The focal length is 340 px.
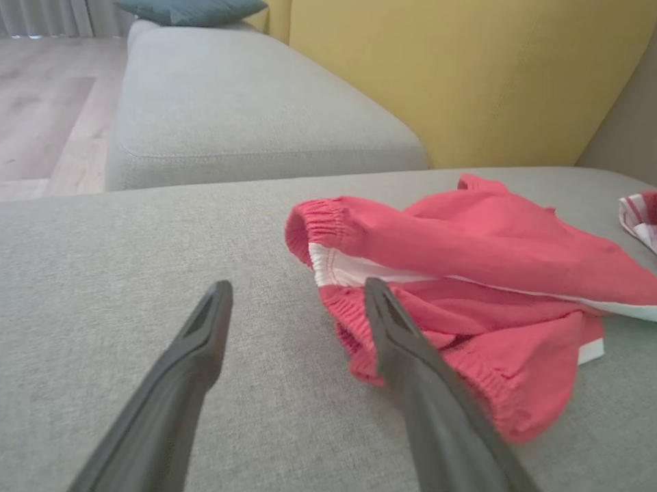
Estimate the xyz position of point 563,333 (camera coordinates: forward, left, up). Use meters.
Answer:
(0.177, -0.119, -0.045)

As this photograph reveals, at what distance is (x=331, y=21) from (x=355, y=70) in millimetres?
239

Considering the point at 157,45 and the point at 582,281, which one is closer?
the point at 582,281

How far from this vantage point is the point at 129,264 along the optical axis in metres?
0.224

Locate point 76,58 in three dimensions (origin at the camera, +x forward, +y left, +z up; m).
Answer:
(2.060, 1.666, 1.255)

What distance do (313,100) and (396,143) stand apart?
17.6 cm

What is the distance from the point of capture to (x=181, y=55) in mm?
803

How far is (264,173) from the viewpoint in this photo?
51.5 cm

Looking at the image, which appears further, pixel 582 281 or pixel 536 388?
pixel 582 281

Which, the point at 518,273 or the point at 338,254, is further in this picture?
the point at 518,273

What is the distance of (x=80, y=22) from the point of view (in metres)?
2.562

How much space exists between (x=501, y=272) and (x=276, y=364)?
0.419 ft

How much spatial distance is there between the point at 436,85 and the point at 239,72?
1.340 ft

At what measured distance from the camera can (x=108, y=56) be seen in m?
2.168

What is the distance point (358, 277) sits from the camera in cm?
16.1

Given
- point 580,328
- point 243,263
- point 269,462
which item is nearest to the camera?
point 269,462

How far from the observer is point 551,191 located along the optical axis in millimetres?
432

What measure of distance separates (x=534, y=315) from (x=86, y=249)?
0.974 ft

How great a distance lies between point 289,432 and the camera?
0.508 ft

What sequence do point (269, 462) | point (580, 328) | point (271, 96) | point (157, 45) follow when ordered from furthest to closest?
point (157, 45)
point (271, 96)
point (580, 328)
point (269, 462)

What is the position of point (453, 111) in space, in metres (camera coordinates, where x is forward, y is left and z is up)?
(0.643, -0.227, 0.247)

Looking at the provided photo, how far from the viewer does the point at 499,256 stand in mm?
176

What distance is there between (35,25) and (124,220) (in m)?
3.587
